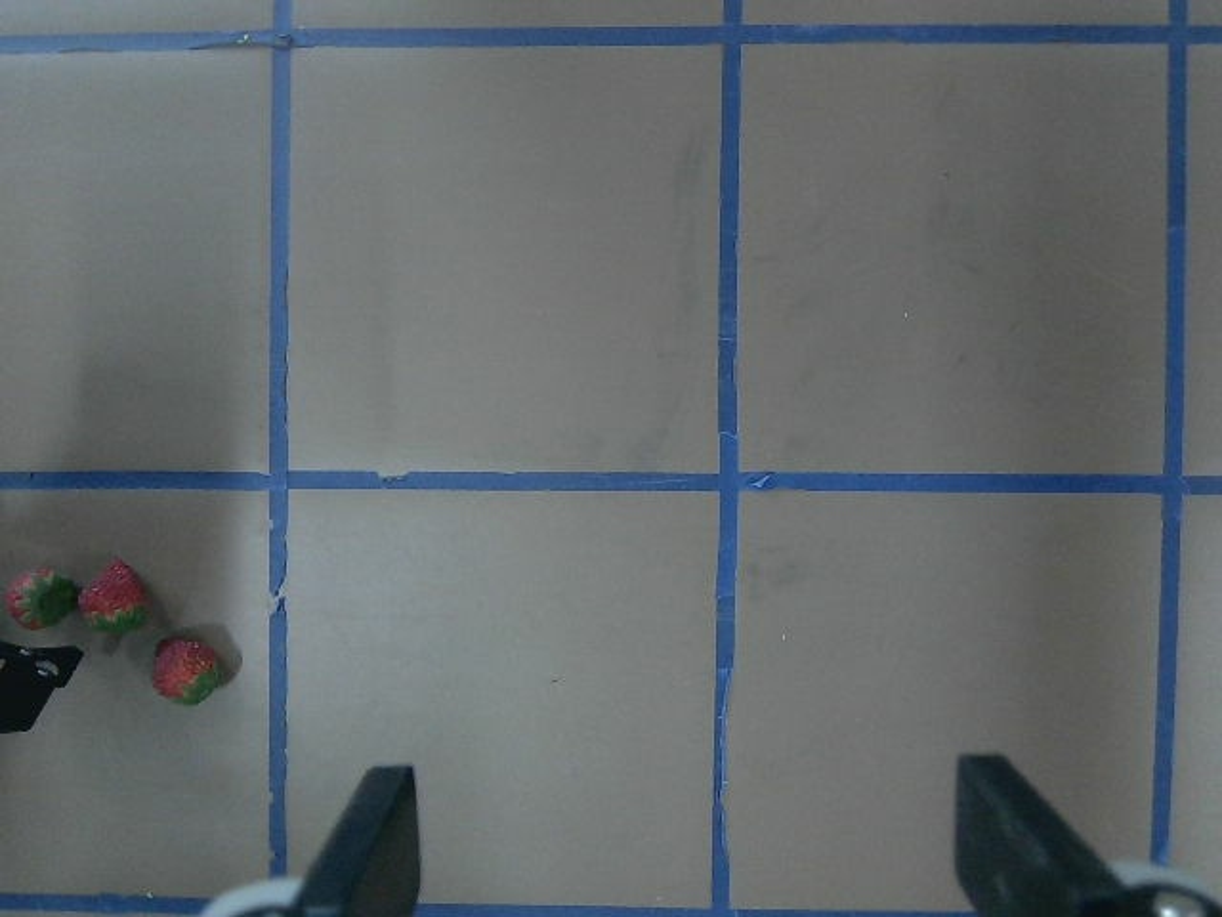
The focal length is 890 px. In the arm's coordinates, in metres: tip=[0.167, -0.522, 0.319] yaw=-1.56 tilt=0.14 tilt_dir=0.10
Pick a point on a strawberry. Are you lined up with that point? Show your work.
Strawberry: pixel (111, 600)
Going straight down, the gripper lands at: (652, 591)
Gap right in the image ≈ -0.279 m
Gap up in the image ≈ 0.003 m
Image right, in the arm's axes = (cos(yaw), sin(yaw)) = (cos(-1.56), sin(-1.56)) = (0.011, -1.000)
Image up, in the arm's axes = (-sin(yaw), cos(yaw)) = (1.000, 0.011)
Move = gap right · image right + gap up · image up = -0.279 · (0.011, -1.000) + 0.003 · (1.000, 0.011) = (0.000, 0.279) m
Target = tip + move = (0.167, -0.522) + (0.000, 0.279) = (0.167, -0.243) m
Length of the move = √(0.000² + 0.279²) = 0.279 m
Lined up (within 0.02 m)? 0.279 ≥ 0.02, so no
